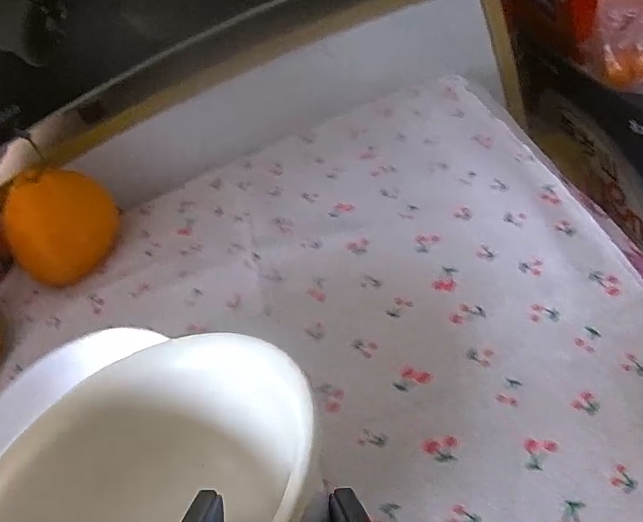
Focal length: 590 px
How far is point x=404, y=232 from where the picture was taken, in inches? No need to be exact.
Looks like 14 in.
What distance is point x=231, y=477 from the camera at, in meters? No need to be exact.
Point x=231, y=477 sits about 0.15 m away.
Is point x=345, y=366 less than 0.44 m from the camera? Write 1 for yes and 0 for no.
1
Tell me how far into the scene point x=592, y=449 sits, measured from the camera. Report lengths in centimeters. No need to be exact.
It's about 22 cm away.
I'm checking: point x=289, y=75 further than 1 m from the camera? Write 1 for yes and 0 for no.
0
